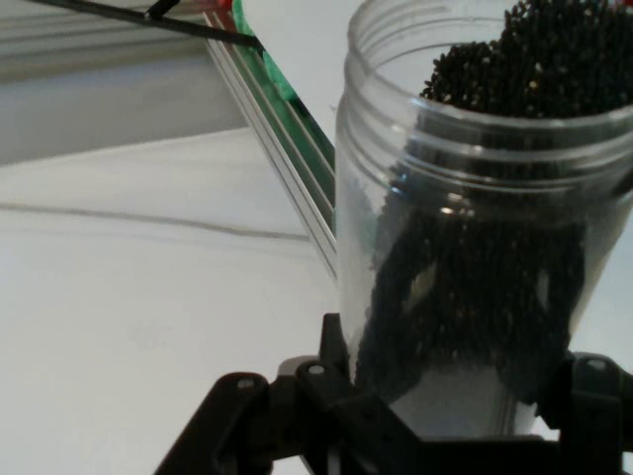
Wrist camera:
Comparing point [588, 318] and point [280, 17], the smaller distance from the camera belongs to point [588, 318].
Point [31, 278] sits 28.3 inches from the camera.
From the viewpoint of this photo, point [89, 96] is 38.9 inches away.
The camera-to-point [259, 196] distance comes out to 33.8 inches.
